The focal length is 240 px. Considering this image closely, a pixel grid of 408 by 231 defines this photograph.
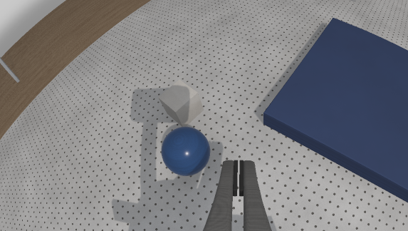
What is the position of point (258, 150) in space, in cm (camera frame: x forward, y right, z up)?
(21.5, 5.0, -3.2)

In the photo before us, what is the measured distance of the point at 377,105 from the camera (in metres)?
0.19

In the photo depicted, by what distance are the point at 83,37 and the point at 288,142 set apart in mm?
2742

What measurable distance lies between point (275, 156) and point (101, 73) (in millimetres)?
270

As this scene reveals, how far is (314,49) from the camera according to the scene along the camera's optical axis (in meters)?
0.24

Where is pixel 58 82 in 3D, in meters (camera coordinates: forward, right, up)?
(0.350, -0.245, 0.055)

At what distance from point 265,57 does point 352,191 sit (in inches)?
7.16

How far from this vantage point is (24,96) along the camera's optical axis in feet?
6.72

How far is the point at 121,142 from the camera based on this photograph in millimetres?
253

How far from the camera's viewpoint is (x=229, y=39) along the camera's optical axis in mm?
311

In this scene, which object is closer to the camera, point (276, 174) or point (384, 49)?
point (276, 174)

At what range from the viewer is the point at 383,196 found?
160 mm

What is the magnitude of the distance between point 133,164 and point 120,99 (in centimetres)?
9.6

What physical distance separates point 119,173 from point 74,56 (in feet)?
7.86

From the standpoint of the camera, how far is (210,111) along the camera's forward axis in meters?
0.25

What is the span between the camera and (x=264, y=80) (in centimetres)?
26.0

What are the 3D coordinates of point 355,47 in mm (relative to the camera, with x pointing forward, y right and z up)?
(234, 176, 81)

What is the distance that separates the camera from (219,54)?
0.979ft

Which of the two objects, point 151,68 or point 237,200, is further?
point 151,68

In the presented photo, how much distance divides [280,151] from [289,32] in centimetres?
18.2

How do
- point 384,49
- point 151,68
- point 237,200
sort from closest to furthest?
point 237,200, point 384,49, point 151,68

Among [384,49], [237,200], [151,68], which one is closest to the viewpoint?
[237,200]
